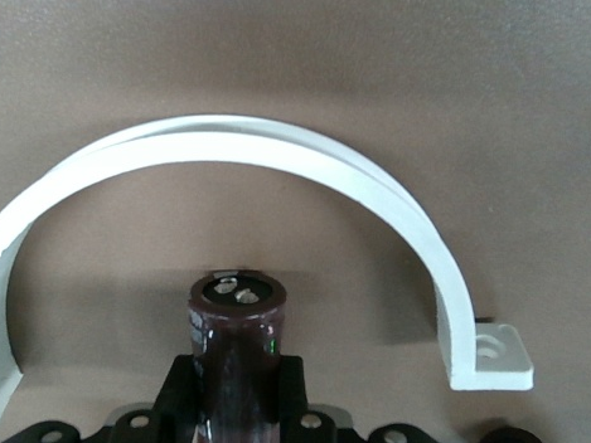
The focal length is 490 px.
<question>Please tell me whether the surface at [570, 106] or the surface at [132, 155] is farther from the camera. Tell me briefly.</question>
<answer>That's the surface at [570, 106].</answer>
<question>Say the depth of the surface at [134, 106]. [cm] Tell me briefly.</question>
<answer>Its depth is about 13.7 cm.</answer>
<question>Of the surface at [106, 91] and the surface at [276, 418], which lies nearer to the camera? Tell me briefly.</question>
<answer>The surface at [106, 91] sits closer.</answer>
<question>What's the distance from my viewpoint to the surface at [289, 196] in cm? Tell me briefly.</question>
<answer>Depth: 15.2 cm.</answer>
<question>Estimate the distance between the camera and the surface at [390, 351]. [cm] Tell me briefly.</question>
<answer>Approximately 18.0 cm.</answer>
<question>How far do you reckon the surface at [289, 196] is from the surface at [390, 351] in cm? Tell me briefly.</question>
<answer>Roughly 7.2 cm in a straight line.</answer>
